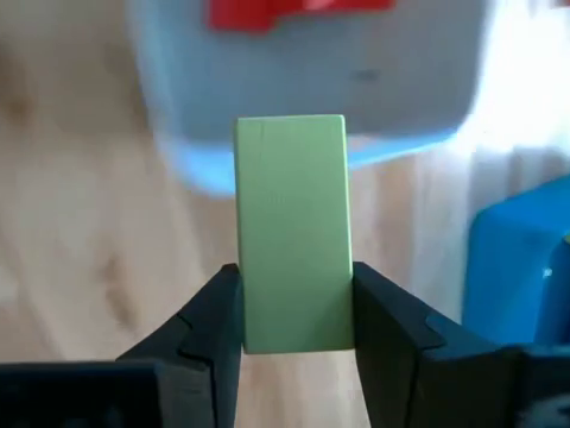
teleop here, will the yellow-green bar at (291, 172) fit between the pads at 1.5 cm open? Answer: no
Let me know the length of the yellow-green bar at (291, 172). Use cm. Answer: 5.5
